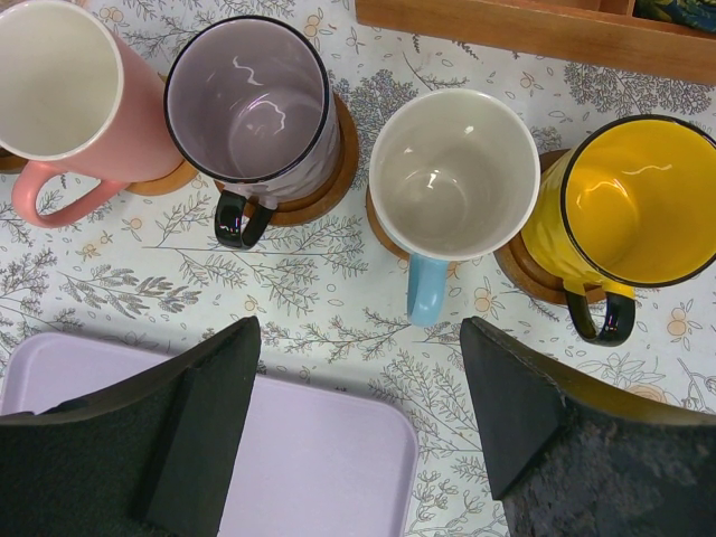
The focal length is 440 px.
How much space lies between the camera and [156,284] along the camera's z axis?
0.328 meters

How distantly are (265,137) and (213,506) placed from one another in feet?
0.848

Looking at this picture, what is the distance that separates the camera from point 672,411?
0.071 m

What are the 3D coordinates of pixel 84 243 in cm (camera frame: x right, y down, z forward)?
(-21.2, -2.3, 33.1)

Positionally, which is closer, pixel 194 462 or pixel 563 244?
pixel 194 462

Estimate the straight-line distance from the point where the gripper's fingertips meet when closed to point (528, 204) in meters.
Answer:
0.111

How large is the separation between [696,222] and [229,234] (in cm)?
25.6

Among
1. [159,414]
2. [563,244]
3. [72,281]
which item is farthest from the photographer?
[72,281]

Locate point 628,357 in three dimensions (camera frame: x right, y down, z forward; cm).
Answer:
(19.0, 6.0, 31.0)

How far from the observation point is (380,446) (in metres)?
0.316

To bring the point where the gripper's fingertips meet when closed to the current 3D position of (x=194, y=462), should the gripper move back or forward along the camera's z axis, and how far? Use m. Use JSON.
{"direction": "back", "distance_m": 0.056}

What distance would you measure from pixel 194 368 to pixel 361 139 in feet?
0.842

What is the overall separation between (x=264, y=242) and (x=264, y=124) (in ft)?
0.274

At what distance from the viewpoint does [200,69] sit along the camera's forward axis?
24.3cm

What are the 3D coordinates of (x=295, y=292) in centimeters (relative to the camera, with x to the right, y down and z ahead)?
(-4.9, 1.4, 32.2)

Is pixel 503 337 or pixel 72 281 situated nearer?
pixel 503 337

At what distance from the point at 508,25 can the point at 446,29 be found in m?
0.042

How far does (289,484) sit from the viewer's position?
12.56 inches

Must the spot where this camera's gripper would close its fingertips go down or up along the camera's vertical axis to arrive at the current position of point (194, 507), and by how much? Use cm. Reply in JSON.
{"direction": "down", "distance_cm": 3.2}

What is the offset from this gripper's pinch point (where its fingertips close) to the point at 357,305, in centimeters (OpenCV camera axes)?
(-0.3, 0.5, 17.1)

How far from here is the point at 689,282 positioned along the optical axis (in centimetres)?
30.8

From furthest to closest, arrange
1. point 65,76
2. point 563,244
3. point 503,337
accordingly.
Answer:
point 65,76 > point 563,244 > point 503,337

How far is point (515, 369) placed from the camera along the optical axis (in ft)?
0.322

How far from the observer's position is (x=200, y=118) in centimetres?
25.9

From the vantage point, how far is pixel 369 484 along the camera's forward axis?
0.316 meters

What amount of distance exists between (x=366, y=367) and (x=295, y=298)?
0.237 ft

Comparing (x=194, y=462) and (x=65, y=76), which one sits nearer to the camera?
(x=194, y=462)
